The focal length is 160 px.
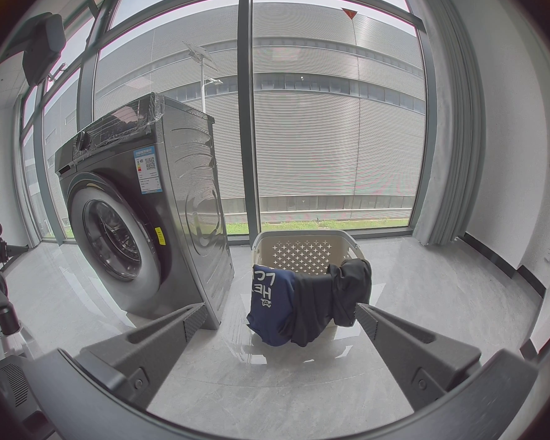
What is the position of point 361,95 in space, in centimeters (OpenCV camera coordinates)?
(61.0, -89.1, 89.4)

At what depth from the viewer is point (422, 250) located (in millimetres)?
1027

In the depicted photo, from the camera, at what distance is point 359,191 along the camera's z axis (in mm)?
1193

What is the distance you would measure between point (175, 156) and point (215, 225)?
13.62 inches

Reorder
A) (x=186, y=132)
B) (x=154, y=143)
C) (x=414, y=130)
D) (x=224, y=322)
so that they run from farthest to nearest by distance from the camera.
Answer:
(x=414, y=130) → (x=224, y=322) → (x=186, y=132) → (x=154, y=143)

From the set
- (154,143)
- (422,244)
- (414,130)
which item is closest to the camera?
(154,143)

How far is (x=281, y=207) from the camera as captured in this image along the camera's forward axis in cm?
123.0

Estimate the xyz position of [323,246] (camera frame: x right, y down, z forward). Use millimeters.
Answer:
(213, 116, 695)

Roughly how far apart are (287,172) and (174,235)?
89.9cm

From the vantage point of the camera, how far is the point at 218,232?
68.7 centimetres

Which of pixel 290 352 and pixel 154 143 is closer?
pixel 154 143

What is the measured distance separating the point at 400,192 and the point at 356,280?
49.24 inches

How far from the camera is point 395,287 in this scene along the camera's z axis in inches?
29.24

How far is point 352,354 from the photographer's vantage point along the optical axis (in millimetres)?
470

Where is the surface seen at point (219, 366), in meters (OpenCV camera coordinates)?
(-0.207, 0.541, 0.451)

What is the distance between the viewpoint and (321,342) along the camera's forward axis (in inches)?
21.11

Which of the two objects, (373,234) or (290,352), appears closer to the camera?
(290,352)

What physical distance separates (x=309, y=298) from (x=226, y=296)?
0.48m

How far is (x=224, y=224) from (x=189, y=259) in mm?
360

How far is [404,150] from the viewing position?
105.0 centimetres

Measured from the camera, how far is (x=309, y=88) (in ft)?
2.90

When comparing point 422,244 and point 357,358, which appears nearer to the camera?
point 357,358

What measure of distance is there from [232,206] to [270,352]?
962 millimetres
